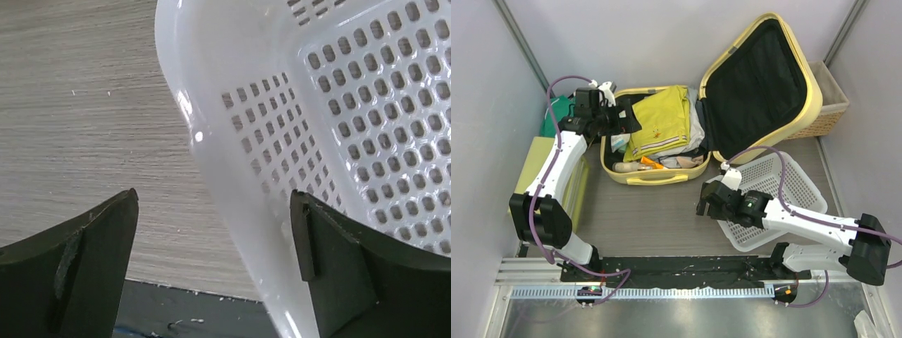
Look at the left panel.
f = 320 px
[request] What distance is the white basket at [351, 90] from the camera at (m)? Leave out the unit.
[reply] 0.202
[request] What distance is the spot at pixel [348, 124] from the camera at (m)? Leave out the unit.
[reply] 0.209
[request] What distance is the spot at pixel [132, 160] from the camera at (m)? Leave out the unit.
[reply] 0.266
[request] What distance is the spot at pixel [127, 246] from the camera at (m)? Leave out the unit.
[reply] 0.134
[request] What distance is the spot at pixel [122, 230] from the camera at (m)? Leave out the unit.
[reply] 0.127
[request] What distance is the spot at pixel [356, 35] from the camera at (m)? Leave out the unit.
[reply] 0.193
